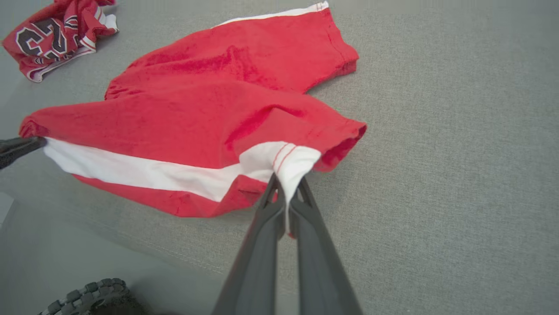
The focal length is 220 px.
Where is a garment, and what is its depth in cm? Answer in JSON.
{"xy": [206, 120], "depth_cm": 20.2}
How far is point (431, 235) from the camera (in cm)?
21.4
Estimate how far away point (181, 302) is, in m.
0.244
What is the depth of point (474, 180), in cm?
22.2
